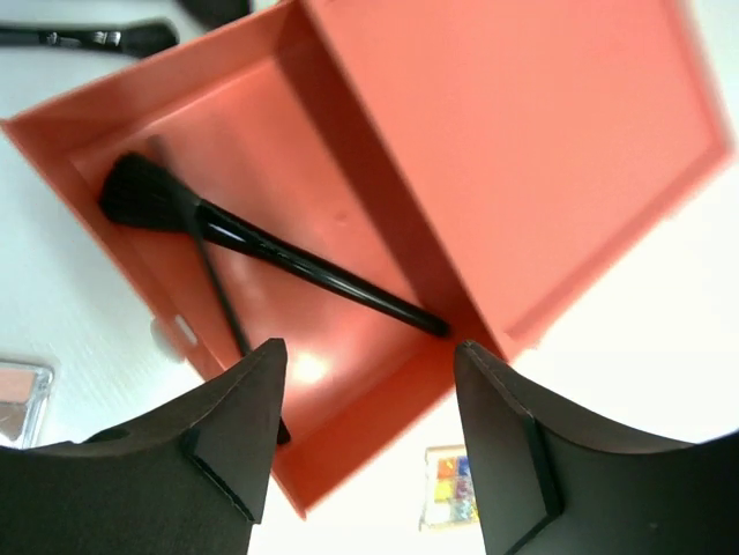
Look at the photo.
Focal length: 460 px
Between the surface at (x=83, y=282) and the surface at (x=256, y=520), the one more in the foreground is the surface at (x=256, y=520).
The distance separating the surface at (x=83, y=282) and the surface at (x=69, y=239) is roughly 1.0 inches.
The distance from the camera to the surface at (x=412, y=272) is 10.4 inches.
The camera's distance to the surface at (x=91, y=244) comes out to 10.6 inches.
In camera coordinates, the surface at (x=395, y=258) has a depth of 10.3 inches.
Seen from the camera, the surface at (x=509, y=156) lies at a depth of 8.3 inches.
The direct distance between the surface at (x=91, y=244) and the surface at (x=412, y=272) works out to 7.6 inches.
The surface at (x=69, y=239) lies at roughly 10.4 inches from the camera.
